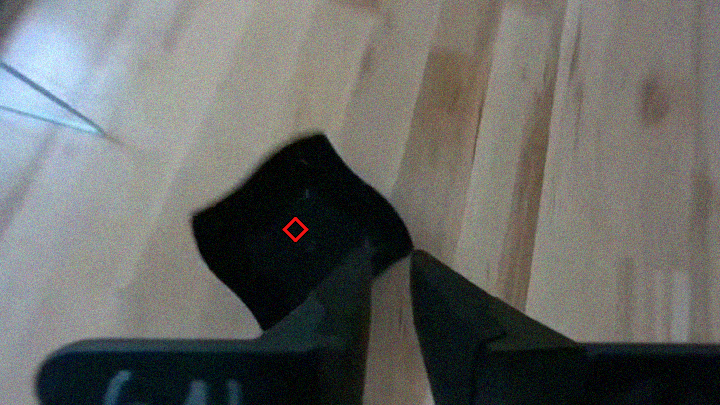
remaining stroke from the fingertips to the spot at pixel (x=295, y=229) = 10 cm.
